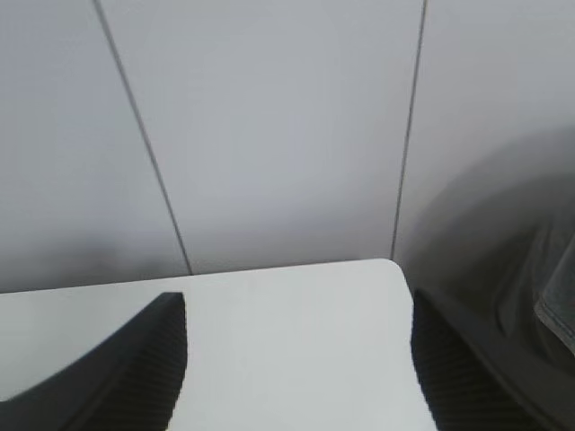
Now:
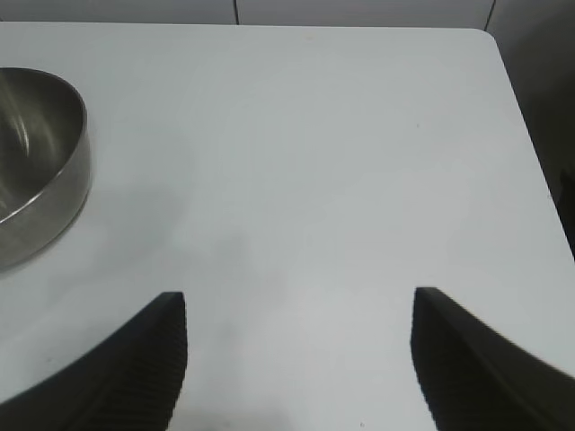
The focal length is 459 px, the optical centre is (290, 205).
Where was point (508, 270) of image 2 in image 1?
out of view
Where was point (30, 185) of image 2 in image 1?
out of view
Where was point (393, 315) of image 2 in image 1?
out of view
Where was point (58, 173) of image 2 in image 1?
out of view
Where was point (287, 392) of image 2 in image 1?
out of view
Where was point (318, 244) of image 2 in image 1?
out of view
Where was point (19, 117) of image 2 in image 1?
out of view
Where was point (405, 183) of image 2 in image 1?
out of view
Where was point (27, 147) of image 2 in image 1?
out of view
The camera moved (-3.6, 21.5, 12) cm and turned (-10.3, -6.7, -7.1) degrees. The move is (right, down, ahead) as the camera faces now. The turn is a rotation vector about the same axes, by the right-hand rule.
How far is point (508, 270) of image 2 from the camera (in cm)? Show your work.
Match in image 1: out of view, so can't triangulate
Estimated depth ≈ 39.1 cm
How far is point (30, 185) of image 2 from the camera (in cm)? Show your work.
Match in image 1: out of view, so can't triangulate
Estimated depth ≈ 45.2 cm
